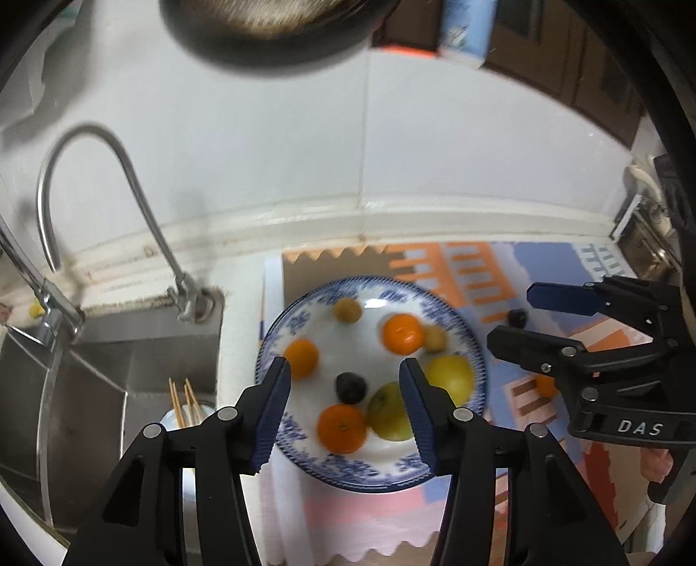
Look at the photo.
(1) What's the depth of the blue-and-white plate near (304, 452) in this frame?
Solution: Close to 185 millimeters.
(2) What's the depth of the small orange fruit near (546, 385) in this frame?
Solution: Close to 206 millimeters.
(3) What's the depth of the dark fruit near (350, 388) in this frame?
Solution: Close to 206 millimeters.
(4) What's the depth of point (128, 372) in this frame?
Solution: Close to 328 millimeters.
(5) What's the depth of point (510, 292) in this frame?
Solution: Close to 306 millimeters.
(6) What's the depth of point (429, 324) in this frame?
Solution: Close to 267 millimeters.
(7) Tell me the distance between the camera and point (430, 297).
Solution: The depth is 281 millimeters.
(8) Which is the more faraway one, point (473, 206) or point (443, 105)?
Solution: Point (473, 206) lies farther out.
